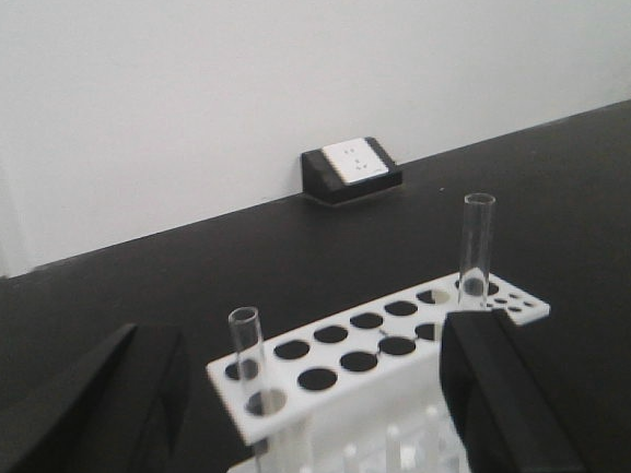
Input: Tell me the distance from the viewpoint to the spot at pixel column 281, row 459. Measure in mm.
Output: Its depth is about 329 mm.
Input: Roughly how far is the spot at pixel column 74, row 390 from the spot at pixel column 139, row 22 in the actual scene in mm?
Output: Approximately 702 mm.
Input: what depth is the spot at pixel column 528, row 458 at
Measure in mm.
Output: It's roughly 76 mm from the lens.
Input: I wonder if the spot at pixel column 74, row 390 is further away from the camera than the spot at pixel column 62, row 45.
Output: no
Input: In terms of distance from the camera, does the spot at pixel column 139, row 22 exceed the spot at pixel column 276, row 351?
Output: yes
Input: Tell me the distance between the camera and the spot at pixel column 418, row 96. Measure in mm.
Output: 990 mm.
